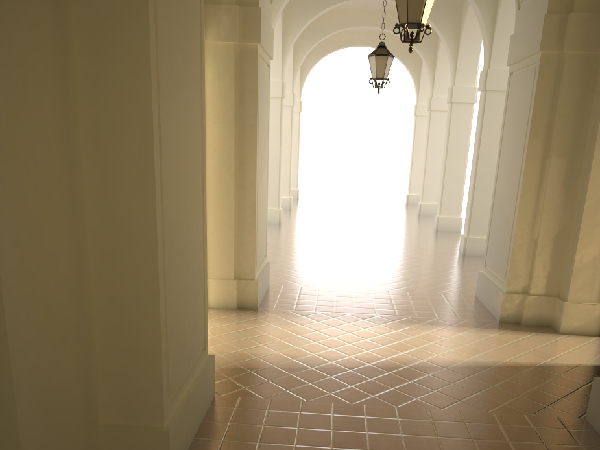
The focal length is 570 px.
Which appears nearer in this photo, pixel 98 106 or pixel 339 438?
pixel 98 106

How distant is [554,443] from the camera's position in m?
4.61

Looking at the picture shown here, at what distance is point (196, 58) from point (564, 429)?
14.4ft

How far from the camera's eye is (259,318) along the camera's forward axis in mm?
7810

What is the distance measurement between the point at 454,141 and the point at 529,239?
9144 millimetres

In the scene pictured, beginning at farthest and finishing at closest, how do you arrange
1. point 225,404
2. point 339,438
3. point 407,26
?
point 407,26, point 225,404, point 339,438

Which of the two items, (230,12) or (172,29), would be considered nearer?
(172,29)

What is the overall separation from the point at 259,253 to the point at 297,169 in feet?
53.6

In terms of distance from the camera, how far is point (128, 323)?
373cm

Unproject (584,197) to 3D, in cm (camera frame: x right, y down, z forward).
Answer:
(366, -34, 746)

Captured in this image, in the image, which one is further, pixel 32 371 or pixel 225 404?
pixel 225 404

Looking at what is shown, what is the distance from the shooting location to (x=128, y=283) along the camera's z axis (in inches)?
145

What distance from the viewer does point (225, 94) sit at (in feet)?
25.8

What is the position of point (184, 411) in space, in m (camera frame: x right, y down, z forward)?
(-0.88, 1.41, 4.17)

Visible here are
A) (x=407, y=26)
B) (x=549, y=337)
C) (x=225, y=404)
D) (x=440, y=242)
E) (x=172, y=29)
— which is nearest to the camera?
(x=172, y=29)

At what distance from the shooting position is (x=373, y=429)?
4.74m

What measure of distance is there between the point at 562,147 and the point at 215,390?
546 cm

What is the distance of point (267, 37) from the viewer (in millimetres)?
8486

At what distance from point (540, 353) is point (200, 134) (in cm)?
485

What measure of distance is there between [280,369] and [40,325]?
336cm

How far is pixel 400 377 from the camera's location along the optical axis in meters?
5.92

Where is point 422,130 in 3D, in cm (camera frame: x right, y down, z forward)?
(501, -381, 2416)

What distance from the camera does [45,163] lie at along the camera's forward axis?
314cm
